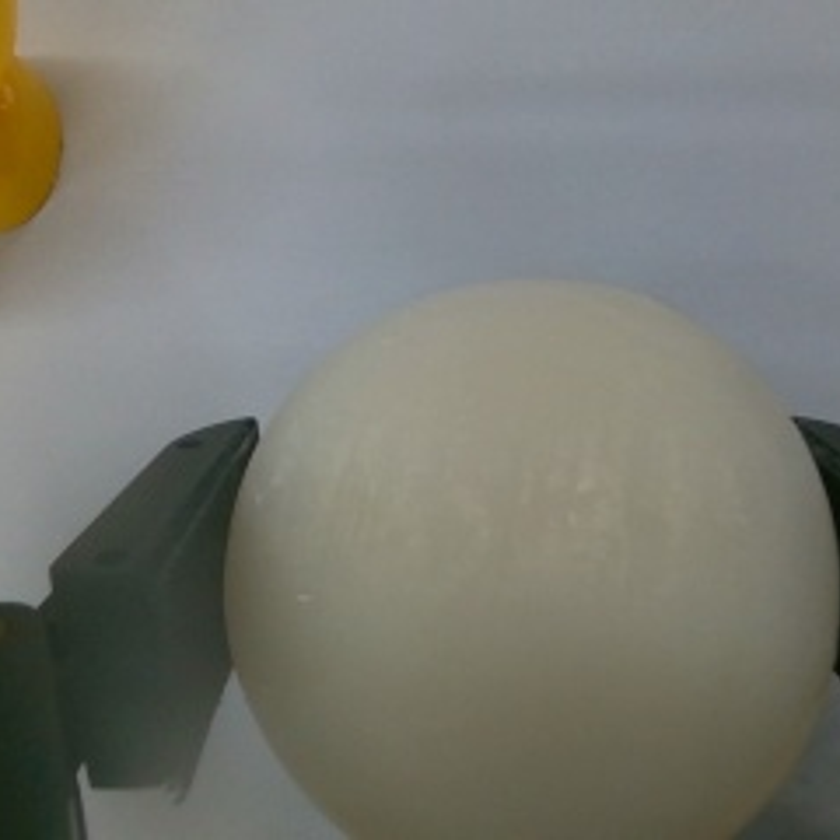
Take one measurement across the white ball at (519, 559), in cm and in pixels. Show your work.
Actual span ≈ 5.9 cm
Opposite edges: (229, 559), (834, 559)
Apparent span = 834 - 229 = 605 px
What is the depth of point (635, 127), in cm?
15.8
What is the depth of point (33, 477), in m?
0.157
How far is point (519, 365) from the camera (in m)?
0.070
